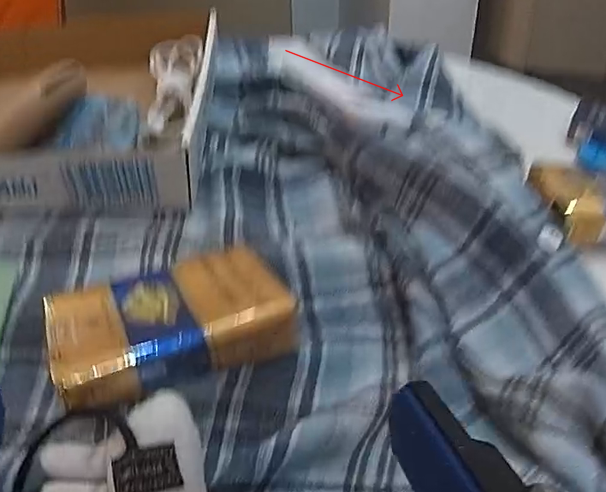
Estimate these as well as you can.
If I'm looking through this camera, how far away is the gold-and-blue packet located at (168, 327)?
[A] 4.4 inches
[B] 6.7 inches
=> [B]
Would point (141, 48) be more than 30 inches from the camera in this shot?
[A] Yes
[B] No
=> [B]
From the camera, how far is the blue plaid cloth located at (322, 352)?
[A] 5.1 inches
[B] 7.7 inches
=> [B]
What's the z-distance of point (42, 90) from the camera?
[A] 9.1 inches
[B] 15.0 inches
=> [A]
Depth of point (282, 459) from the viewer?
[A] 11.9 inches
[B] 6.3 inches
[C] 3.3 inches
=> [B]
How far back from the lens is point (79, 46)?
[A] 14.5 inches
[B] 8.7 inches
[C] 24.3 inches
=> [A]
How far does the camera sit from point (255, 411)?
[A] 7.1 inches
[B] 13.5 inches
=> [A]
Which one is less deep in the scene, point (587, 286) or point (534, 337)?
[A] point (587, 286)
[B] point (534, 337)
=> [B]
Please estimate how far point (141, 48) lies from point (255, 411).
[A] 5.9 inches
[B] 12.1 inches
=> [B]
